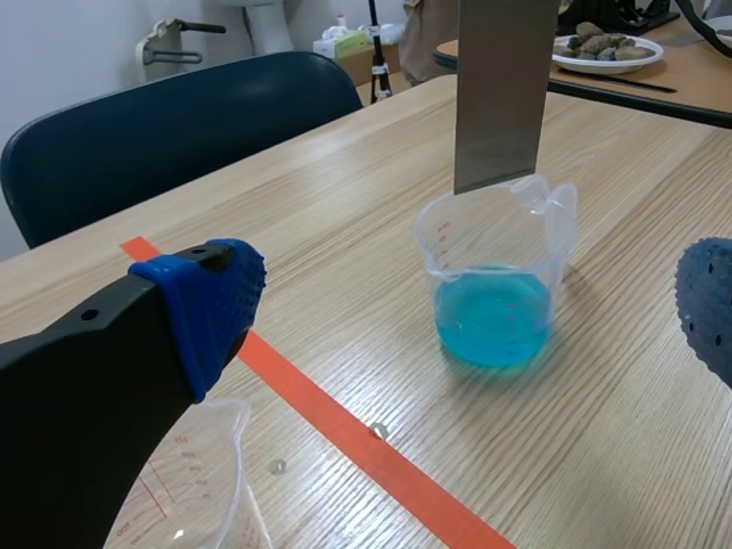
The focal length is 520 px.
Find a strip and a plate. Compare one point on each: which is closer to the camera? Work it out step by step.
Strip: at (439, 509), depth ≈ 25.7 cm
Plate: at (591, 67), depth ≈ 73.6 cm
Comparison: 25.7 < 73.6
Closer: strip
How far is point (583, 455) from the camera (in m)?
0.275
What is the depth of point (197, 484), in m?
0.243
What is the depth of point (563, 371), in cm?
32.2
